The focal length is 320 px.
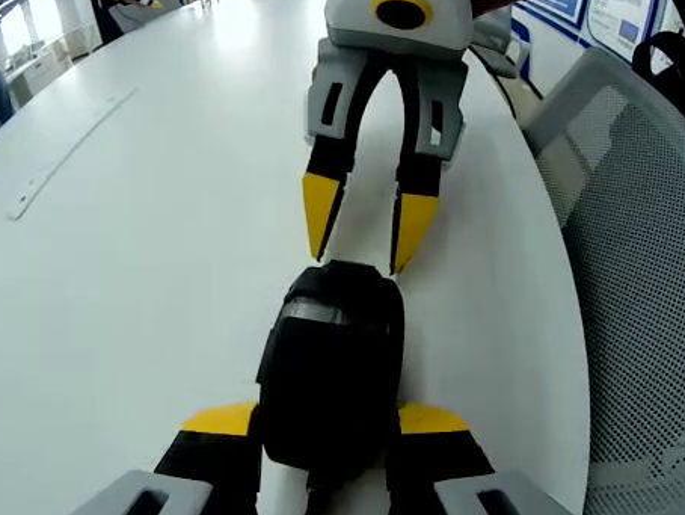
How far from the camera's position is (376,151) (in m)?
0.29

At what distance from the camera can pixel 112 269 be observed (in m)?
0.20

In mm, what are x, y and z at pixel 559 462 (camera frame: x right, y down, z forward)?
(136, 128, 134)

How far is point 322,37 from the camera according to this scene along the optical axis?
51.6 centimetres

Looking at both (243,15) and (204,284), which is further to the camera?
(243,15)

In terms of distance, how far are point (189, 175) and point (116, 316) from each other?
144 mm

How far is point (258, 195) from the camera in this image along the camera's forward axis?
248 millimetres

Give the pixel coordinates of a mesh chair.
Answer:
[675,326]

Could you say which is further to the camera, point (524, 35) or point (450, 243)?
point (524, 35)

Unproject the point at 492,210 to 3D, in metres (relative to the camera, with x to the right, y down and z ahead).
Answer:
(0.127, -0.039, 0.248)

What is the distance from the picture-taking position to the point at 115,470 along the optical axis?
122 millimetres

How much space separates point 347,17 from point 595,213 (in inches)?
11.66

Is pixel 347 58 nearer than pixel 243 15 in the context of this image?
Yes

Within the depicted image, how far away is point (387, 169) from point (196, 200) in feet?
0.54

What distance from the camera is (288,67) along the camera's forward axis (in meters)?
0.41

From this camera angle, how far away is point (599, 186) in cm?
25.2

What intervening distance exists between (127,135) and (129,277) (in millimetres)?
233

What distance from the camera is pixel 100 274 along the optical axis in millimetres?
199
